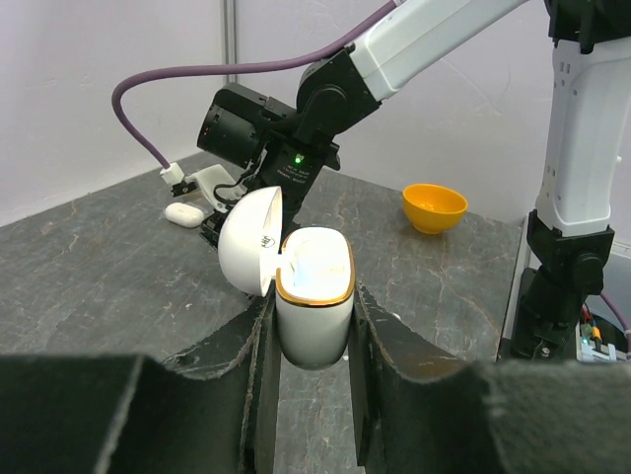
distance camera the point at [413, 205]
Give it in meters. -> 0.641 m.
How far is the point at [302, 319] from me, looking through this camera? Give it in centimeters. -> That's 10.2 cm.
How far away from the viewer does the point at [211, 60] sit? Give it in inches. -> The point at [211, 60] sits about 34.9 in away.
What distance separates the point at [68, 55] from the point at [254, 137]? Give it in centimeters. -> roughly 47.6 cm
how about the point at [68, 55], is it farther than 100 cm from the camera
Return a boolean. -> False
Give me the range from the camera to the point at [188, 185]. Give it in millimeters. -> Somewhere near 424 mm.
